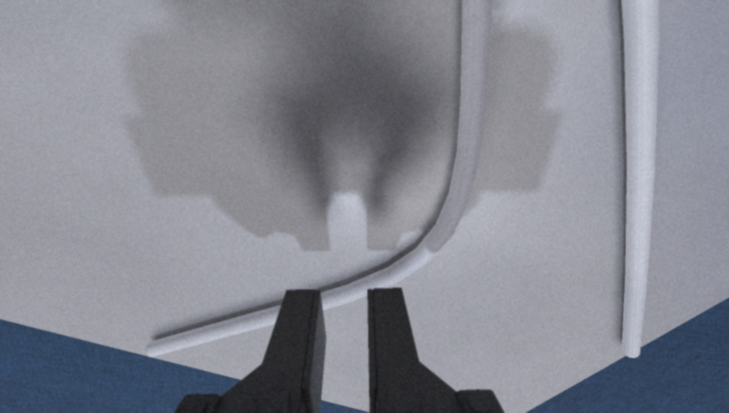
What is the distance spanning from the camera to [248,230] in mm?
126

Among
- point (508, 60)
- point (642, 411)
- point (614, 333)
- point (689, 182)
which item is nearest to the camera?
point (508, 60)

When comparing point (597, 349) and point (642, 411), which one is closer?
point (597, 349)

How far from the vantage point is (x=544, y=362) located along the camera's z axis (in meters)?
0.177

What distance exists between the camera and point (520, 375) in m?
0.184

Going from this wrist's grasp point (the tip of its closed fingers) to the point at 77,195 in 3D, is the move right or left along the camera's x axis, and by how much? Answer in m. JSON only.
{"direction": "left", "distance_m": 0.084}

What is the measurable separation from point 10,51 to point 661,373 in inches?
10.91

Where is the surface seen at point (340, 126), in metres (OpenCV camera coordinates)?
(-0.006, -0.022, 0.103)

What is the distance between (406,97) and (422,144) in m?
0.015

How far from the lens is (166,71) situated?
0.094 meters

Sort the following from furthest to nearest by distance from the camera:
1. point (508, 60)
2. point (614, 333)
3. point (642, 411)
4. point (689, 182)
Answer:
1. point (642, 411)
2. point (614, 333)
3. point (689, 182)
4. point (508, 60)

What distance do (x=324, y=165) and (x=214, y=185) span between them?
0.114 feet

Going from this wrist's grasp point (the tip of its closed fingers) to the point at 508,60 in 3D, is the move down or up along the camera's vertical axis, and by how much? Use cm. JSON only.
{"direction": "up", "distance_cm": 6.7}

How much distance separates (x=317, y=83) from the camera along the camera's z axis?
9.6 cm

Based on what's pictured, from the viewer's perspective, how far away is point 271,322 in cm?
14.7

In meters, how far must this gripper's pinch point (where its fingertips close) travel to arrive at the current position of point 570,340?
0.115

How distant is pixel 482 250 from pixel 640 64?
70mm

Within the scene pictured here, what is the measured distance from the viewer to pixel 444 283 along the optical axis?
14.3 centimetres

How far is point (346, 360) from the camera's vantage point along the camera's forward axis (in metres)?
0.176

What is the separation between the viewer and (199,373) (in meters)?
0.186

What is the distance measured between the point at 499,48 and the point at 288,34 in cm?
5.1

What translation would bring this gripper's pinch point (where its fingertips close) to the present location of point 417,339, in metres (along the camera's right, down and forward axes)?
(0.028, 0.027, 0.057)

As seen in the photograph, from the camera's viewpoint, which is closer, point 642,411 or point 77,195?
point 77,195

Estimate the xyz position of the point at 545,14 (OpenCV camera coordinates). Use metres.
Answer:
(0.041, -0.044, 0.086)

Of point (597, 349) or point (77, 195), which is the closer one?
point (77, 195)

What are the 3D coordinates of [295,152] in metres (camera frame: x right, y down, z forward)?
(-0.020, -0.015, 0.108)
